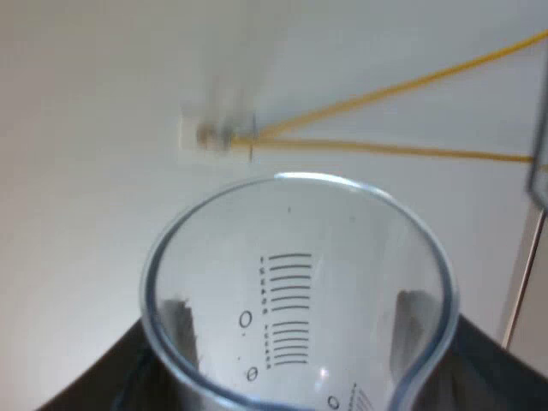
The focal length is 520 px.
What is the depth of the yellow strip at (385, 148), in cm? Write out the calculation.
Real span ≈ 51.1 cm
Endpoints: (232, 141), (530, 156)
Apparent span = √((530 - 232)² + (156 - 141)²) = 298 px
Distance from the camera = focal length × real span / apparent span = 520 × 51.1 / 298 = 89.2 cm
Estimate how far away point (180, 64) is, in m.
0.765
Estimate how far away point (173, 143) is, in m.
0.795
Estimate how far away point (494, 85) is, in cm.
85.6
